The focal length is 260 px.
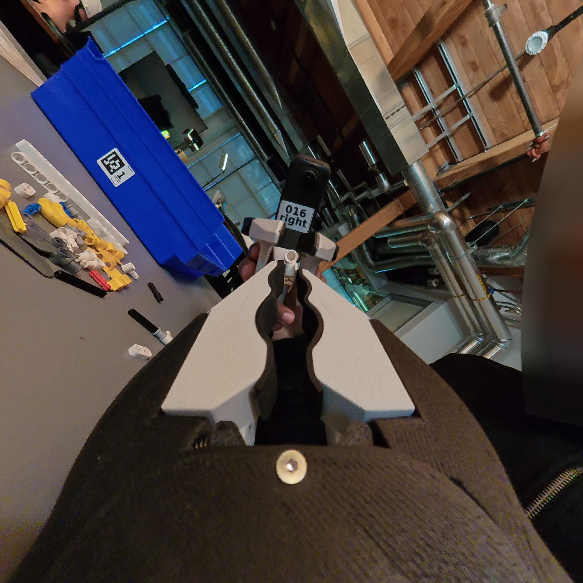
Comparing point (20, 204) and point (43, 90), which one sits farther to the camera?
point (43, 90)

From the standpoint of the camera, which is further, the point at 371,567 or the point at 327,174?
the point at 327,174

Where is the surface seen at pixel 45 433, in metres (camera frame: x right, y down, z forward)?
(-0.085, 0.049, 0.090)

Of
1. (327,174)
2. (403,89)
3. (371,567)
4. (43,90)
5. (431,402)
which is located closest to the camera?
(371,567)

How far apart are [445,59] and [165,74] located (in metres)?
5.15

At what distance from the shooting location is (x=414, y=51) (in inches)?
90.27

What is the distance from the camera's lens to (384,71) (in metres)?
2.33

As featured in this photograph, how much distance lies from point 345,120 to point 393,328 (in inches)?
121.03

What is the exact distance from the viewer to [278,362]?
319 millimetres

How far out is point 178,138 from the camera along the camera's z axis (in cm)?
477.1

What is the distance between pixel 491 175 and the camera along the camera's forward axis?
8.848 feet

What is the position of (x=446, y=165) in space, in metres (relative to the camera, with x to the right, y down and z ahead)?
(1.857, -1.507, 3.045)

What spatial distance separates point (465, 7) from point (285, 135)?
10.874ft

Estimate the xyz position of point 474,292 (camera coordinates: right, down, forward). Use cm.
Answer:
(183.4, 0.7, 253.6)

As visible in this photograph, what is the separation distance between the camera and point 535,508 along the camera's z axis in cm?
18.7

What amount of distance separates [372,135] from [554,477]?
9.872 ft

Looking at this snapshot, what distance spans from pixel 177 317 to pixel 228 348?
212 millimetres

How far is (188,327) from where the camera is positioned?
90 millimetres

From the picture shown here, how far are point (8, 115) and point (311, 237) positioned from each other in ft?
0.97

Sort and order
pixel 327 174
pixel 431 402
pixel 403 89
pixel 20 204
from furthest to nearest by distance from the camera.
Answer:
pixel 403 89
pixel 327 174
pixel 20 204
pixel 431 402

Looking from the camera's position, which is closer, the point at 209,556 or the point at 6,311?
the point at 209,556

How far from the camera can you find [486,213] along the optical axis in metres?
2.98

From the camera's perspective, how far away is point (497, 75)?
7.175ft
